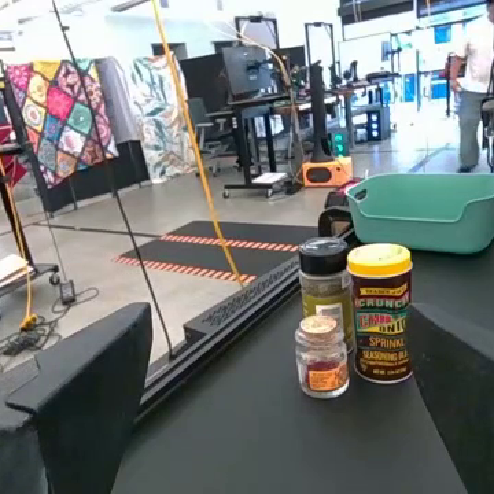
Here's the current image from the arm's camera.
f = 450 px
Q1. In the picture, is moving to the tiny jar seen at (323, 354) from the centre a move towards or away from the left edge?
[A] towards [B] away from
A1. [B]

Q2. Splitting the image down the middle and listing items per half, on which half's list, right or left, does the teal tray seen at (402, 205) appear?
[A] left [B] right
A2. [B]

